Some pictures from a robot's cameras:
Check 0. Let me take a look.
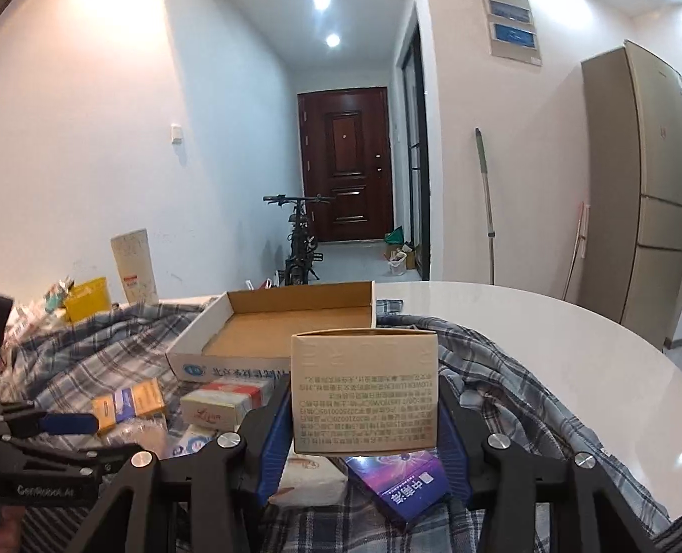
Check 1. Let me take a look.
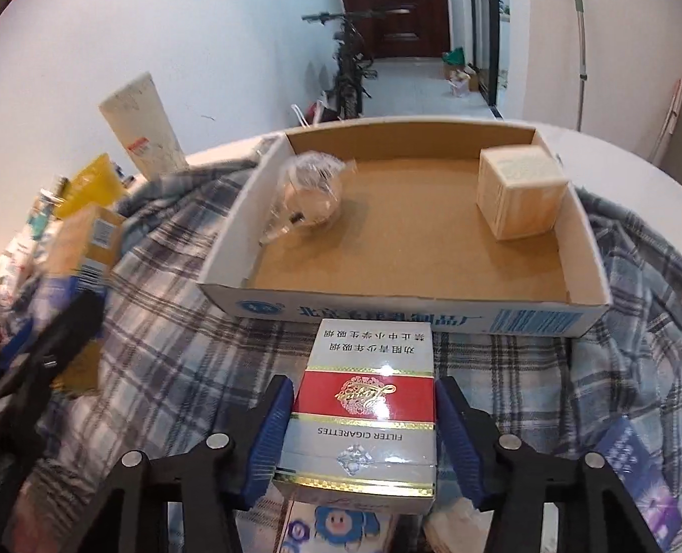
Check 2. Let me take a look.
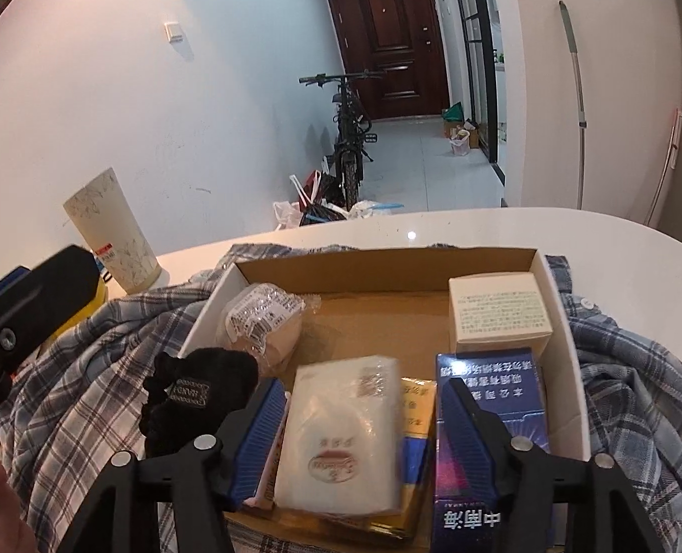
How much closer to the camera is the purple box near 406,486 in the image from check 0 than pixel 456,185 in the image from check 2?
1.76 metres.
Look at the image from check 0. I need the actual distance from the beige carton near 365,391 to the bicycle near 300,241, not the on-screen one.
2.51 metres.
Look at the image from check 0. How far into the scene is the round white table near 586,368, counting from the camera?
0.27 metres.
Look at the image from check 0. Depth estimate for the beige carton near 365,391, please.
0.10 metres.
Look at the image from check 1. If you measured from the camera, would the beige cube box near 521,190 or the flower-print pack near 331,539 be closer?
The flower-print pack.
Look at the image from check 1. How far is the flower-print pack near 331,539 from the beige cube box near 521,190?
0.21 metres.
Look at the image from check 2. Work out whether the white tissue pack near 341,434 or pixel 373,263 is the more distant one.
Pixel 373,263.
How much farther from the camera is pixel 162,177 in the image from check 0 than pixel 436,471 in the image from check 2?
1.05 metres.
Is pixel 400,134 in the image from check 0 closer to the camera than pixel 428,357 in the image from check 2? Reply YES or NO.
NO.
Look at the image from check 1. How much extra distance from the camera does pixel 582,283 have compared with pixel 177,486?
0.08 metres.
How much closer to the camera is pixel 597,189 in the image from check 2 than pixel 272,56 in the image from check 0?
1.52 metres.
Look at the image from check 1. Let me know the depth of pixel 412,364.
0.12 metres.
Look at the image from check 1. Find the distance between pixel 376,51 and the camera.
3.05 metres.
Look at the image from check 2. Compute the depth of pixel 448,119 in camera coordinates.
2.60 metres.
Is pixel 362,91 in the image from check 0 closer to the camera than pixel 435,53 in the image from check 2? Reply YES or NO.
NO.
